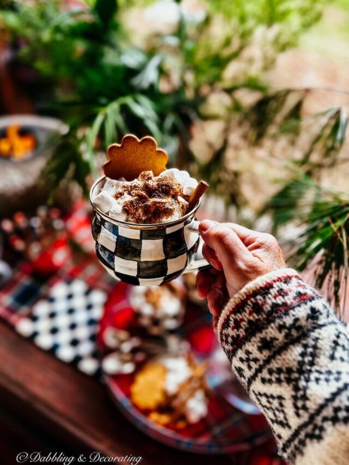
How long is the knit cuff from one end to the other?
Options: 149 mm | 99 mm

99 mm

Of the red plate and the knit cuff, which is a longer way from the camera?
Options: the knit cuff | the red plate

the red plate

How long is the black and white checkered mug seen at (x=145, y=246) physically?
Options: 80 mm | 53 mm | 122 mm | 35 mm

122 mm

